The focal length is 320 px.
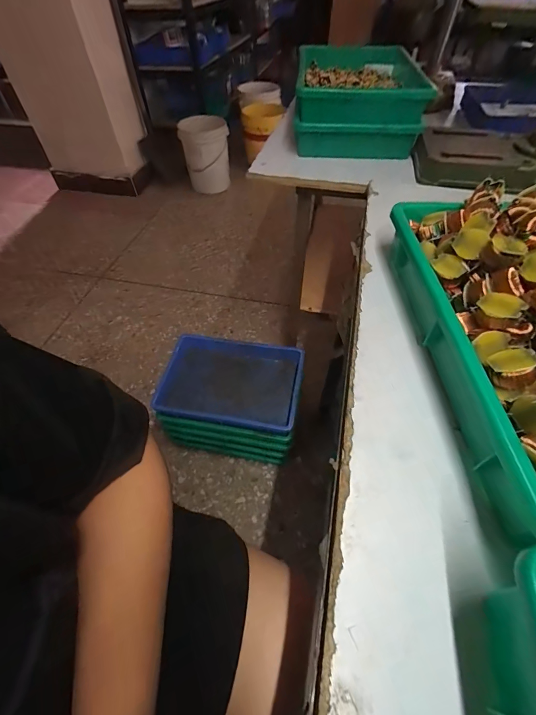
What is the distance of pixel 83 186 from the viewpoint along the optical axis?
2028 mm

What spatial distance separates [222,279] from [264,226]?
469 mm

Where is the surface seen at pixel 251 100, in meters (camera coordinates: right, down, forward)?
(-0.124, -1.870, 2.305)

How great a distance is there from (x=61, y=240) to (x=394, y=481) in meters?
2.141

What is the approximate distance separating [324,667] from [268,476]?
79.0 centimetres

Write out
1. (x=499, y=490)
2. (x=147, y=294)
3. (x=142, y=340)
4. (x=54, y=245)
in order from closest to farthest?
(x=499, y=490)
(x=142, y=340)
(x=147, y=294)
(x=54, y=245)

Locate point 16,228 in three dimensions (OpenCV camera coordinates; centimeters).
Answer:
(-153.6, -78.9, 193.2)

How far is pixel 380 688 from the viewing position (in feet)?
0.581

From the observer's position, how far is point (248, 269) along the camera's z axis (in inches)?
62.00

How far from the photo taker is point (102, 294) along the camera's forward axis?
1465mm

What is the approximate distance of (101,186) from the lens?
2.022 meters

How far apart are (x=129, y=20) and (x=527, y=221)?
2.518 meters

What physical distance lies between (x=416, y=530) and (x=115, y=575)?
0.678ft

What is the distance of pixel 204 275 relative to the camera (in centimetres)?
155.1

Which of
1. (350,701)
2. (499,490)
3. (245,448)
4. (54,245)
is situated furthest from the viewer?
(54,245)

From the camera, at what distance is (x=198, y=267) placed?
1.595 meters

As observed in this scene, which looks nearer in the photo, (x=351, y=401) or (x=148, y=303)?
(x=351, y=401)

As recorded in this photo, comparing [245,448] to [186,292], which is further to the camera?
[186,292]

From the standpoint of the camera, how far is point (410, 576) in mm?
210

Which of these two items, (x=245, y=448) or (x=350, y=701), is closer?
(x=350, y=701)

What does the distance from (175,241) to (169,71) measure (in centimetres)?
107.0

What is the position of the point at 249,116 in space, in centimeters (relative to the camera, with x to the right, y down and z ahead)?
(-12.2, -158.0, 207.7)

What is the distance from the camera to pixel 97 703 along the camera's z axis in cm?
16.0
